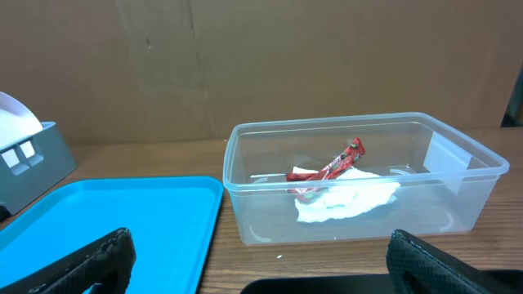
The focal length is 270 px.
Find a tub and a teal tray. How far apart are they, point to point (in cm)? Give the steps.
Tub: at (246, 164), depth ≈ 46.5 cm
Teal tray: at (107, 220), depth ≈ 39.7 cm
Gap across the image ≈ 22.2 cm
Depth gap = 46.5 − 39.7 = 6.8 cm
Total distance = √(gap across the image² + depth gap²) = √(22.2² + 6.8²) = 23.2 cm
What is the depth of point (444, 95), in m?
0.58
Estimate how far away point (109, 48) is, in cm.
56.6
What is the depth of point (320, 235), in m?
0.33
